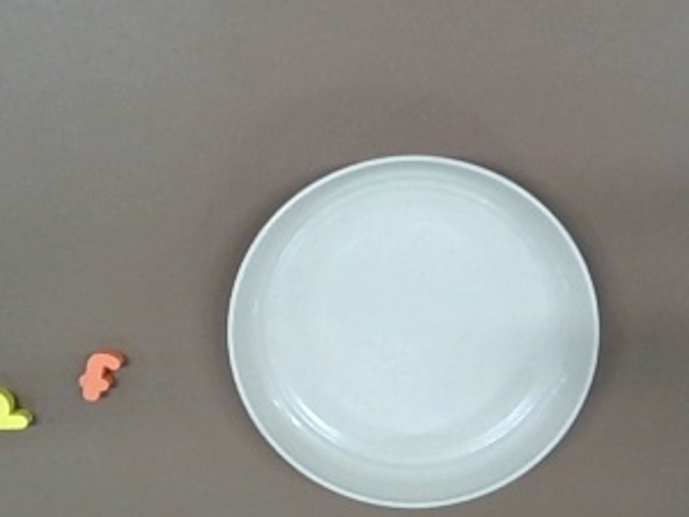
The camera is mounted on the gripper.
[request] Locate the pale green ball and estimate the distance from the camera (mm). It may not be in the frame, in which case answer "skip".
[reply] skip
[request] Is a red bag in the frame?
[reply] no
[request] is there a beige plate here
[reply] yes
